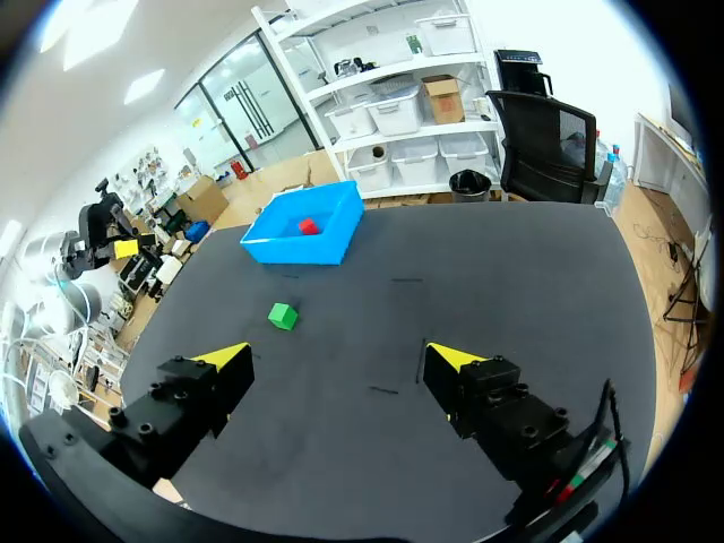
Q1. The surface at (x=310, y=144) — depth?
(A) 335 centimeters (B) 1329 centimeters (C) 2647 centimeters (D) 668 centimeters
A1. A

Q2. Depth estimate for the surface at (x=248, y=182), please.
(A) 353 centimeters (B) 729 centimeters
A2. A

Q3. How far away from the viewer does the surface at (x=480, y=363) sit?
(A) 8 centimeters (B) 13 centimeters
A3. A

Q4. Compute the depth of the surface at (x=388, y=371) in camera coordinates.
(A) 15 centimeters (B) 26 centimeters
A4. B

